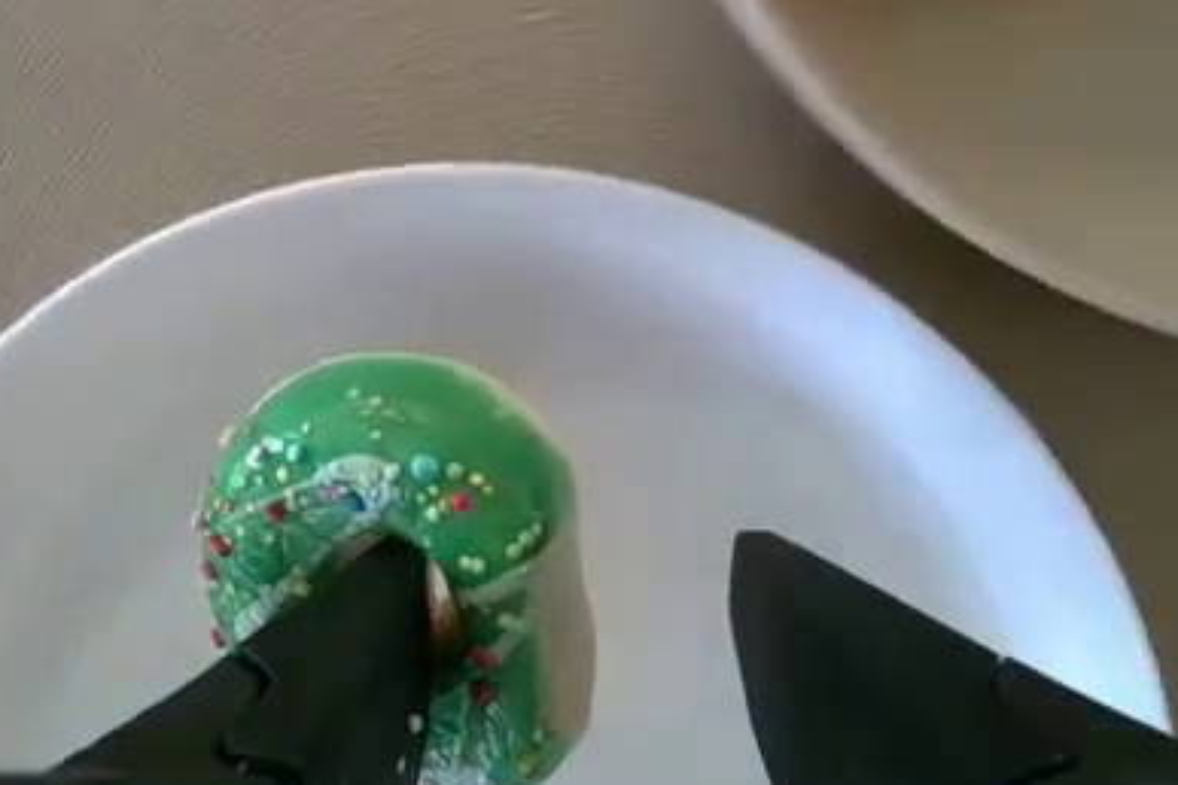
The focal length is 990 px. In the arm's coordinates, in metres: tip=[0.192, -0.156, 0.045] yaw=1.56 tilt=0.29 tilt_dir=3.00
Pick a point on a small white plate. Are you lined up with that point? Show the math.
Small white plate: pixel (838, 372)
Where the gripper would land: (600, 583)
Gap right in the picture: about 0.037 m
Gap up in the picture: about 0.023 m
Picture right, in the arm's axes = (cos(yaw), sin(yaw)) = (cos(1.56), sin(1.56)) = (0.011, 1.000)
Picture up, in the arm's axes = (-sin(yaw), cos(yaw)) = (-1.000, 0.011)
Move = gap right * picture right + gap up * picture up = 0.037 * (0.011, 1.000) + 0.023 * (-1.000, 0.011) = (-0.023, 0.037) m
Target = tip + move = (0.192, -0.156) + (-0.023, 0.037) = (0.169, -0.119) m
Length of the move = sqrt((-0.023)^2 + 0.037^2) = 0.044 m
Lined up (within 0.02 m)? 0.044 >= 0.02, so no
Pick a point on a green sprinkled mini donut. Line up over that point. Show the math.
Green sprinkled mini donut: pixel (397, 494)
Where the gripper would land: (600, 583)
Gap right in the picture: about -0.022 m
Gap up in the picture: about 0.012 m
Picture right, in the arm's axes = (cos(yaw), sin(yaw)) = (cos(1.56), sin(1.56)) = (0.011, 1.000)
Picture up, in the arm's axes = (-sin(yaw), cos(yaw)) = (-1.000, 0.011)
Move = gap right * picture right + gap up * picture up = -0.022 * (0.011, 1.000) + 0.012 * (-1.000, 0.011) = (-0.012, -0.022) m
Target = tip + move = (0.192, -0.156) + (-0.012, -0.022) = (0.180, -0.178) m
Length of the move = sqrt((-0.012)^2 + (-0.022)^2) = 0.025 m
Already lined up (within 0.02 m)? 0.025 >= 0.02, so no
